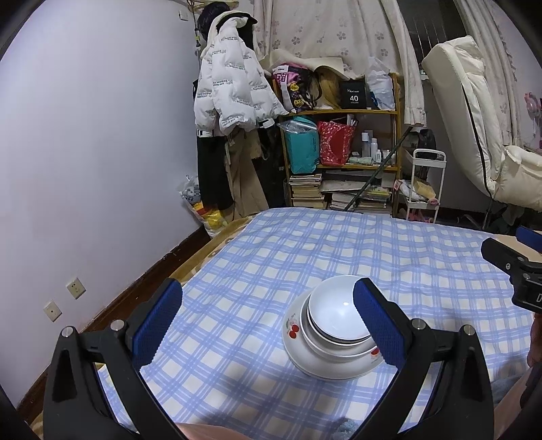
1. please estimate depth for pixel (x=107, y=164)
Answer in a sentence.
The depth of pixel (x=107, y=164) is 812 millimeters.
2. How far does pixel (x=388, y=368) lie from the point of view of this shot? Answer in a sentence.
The picture puts pixel (x=388, y=368) at a depth of 225 millimeters.
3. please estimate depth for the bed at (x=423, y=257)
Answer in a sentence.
The camera's distance to the bed at (x=423, y=257) comes out to 399 millimeters.
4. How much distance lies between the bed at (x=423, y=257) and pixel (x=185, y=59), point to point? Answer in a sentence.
The straight-line distance between the bed at (x=423, y=257) and pixel (x=185, y=59) is 1686 millimeters.
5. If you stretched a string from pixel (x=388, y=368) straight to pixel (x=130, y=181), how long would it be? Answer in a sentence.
Pixel (x=130, y=181) lies at a distance from pixel (x=388, y=368) of about 1266 millimeters.
